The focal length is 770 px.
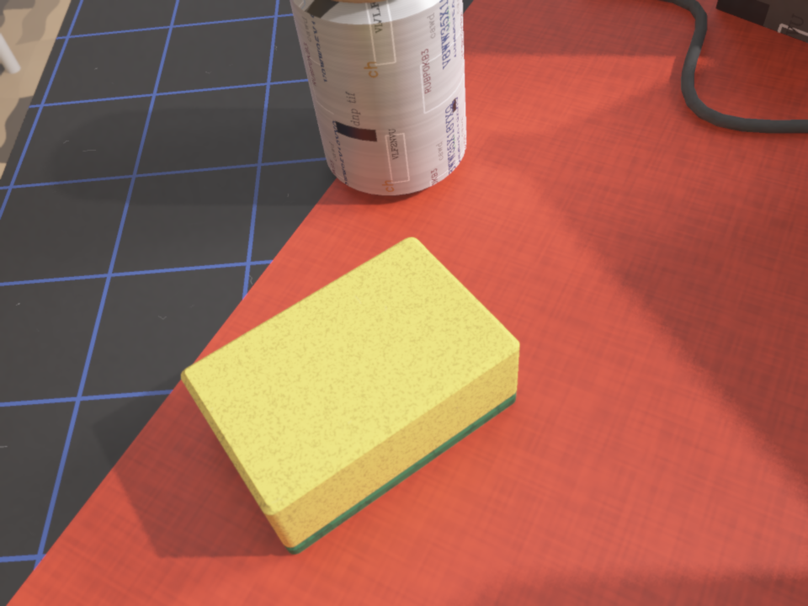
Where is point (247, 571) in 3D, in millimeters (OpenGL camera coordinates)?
(-49, -85, -242)

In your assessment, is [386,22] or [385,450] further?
[386,22]

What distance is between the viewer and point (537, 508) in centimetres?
24.6

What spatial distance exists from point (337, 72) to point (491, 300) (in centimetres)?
10.3

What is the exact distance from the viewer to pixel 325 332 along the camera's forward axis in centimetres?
24.9

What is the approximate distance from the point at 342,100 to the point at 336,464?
14.2 centimetres

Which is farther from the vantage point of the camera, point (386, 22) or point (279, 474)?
point (386, 22)

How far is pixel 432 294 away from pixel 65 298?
0.530 ft

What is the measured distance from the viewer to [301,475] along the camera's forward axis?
0.220 m

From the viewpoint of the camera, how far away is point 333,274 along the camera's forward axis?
31.1cm

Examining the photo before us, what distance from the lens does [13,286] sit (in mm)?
323

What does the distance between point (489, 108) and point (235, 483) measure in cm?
20.8

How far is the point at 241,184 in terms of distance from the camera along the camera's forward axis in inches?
13.68

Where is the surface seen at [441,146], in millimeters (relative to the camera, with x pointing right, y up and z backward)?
(15, 64, -315)

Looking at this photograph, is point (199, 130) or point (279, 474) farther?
point (199, 130)

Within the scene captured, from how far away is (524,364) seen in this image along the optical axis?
278 mm

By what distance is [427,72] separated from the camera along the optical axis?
0.282m
